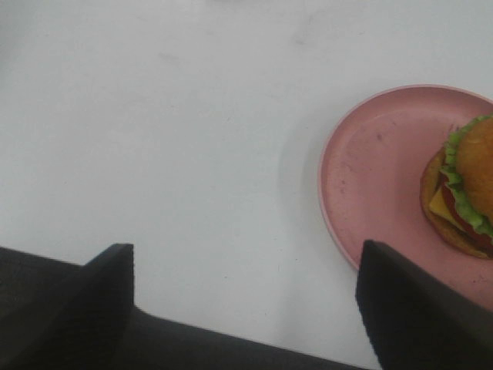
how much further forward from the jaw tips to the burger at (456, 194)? 154 millimetres
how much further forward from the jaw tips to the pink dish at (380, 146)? 244 millimetres
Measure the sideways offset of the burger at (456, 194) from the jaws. right by 157 millimetres
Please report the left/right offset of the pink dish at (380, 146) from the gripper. right by 132 millimetres
